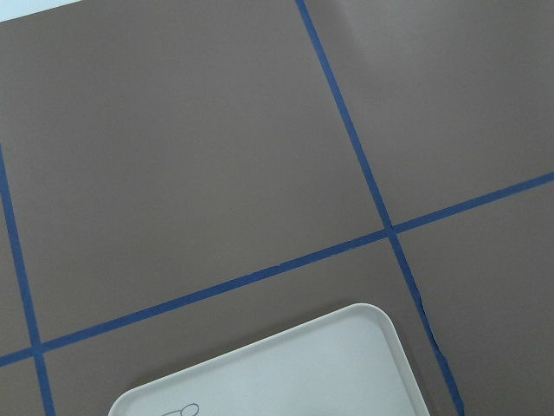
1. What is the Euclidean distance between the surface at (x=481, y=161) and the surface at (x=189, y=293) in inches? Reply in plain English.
They're about 14.7 inches apart.
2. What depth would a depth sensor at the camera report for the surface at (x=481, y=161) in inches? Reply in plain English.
18.9 inches or so.
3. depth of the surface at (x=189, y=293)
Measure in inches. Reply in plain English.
Estimated at 17.2 inches.
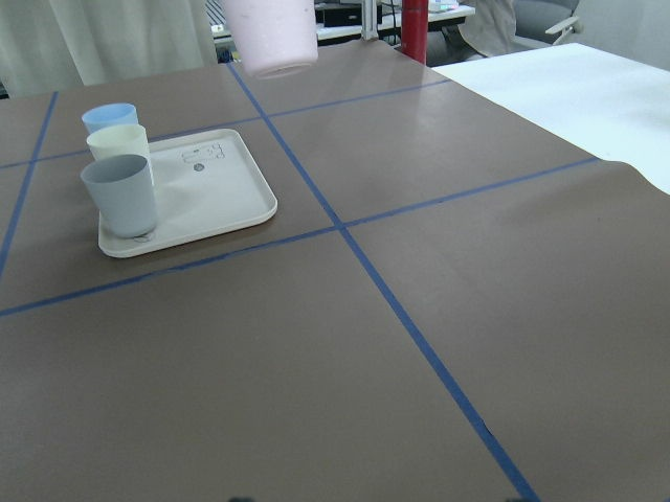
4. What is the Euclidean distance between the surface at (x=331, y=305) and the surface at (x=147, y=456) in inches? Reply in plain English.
They're about 8.2 inches apart.
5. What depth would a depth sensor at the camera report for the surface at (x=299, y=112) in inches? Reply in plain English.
35.8 inches or so.
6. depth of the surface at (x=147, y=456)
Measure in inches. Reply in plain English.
Estimated at 14.3 inches.
